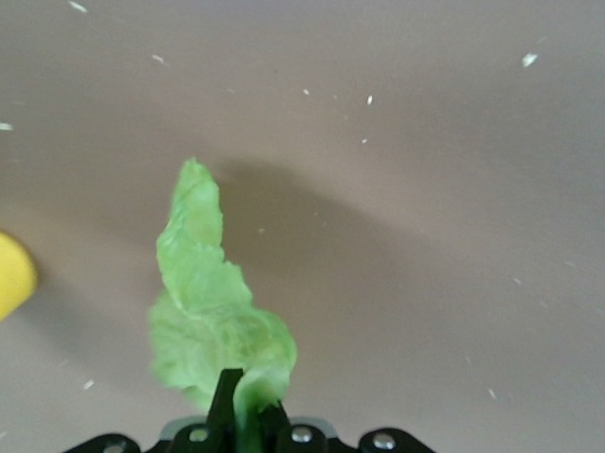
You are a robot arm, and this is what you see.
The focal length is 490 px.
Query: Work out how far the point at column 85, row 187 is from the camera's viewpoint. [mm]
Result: roughly 217 mm
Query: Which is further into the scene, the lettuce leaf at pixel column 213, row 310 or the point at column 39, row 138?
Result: the point at column 39, row 138
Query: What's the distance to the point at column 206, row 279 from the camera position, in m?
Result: roughly 0.167 m
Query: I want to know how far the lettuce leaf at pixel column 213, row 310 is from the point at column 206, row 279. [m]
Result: roughly 0.011 m
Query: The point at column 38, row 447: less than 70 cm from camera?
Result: yes
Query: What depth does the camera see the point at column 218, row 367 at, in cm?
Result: roughly 16.0 cm
